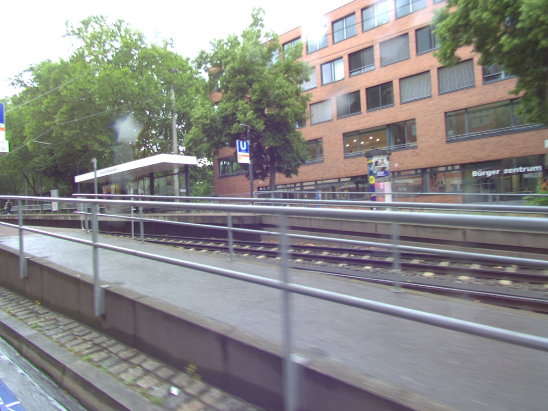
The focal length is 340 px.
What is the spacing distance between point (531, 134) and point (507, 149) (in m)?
1.41

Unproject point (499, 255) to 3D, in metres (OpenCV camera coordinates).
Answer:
(5.61, 1.21, 8.83)

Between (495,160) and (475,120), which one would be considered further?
(475,120)

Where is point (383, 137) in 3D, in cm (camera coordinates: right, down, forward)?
(1063, -639, 3382)

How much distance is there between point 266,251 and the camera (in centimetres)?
1019

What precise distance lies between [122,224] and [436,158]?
22308 mm

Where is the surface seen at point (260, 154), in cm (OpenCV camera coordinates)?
(-100, -347, 2415)

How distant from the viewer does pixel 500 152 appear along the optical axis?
2334 cm

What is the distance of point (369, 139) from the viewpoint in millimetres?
34086

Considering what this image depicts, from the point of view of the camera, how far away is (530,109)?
1596cm

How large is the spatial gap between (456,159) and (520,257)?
1812 cm

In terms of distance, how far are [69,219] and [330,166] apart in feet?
72.0

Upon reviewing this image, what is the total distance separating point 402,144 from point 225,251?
24.8m

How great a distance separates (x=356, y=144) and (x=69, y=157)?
99.0 feet

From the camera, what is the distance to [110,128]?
2783cm

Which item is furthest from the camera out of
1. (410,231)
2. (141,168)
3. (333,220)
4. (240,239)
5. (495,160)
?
(495,160)

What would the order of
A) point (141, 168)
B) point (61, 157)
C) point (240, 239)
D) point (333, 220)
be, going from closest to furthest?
point (333, 220), point (240, 239), point (141, 168), point (61, 157)

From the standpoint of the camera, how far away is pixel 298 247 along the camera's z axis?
11.3 meters

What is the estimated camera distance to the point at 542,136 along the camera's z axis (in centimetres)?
2205

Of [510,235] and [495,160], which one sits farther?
[495,160]

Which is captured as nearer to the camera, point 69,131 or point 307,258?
point 307,258

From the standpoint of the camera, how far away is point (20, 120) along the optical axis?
33427 mm

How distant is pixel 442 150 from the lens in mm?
25377
